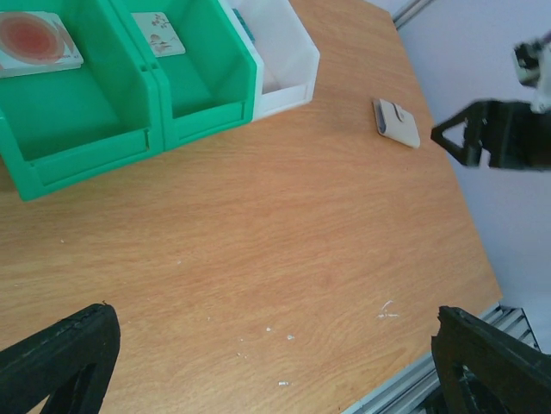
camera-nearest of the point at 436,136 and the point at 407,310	the point at 436,136
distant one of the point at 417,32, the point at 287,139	the point at 417,32
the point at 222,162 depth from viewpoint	38.9 cm
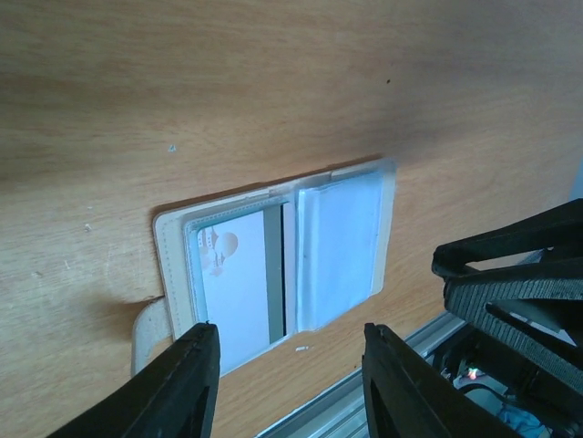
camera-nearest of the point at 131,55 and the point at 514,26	the point at 131,55
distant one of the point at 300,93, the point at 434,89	the point at 434,89
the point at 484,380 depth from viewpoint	45.8 cm
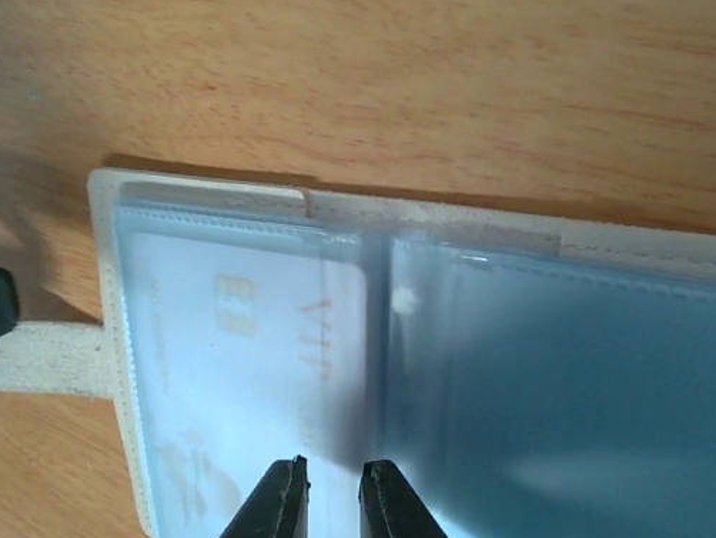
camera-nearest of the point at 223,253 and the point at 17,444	the point at 223,253
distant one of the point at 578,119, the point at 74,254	the point at 74,254
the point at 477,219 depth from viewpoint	8.7 cm
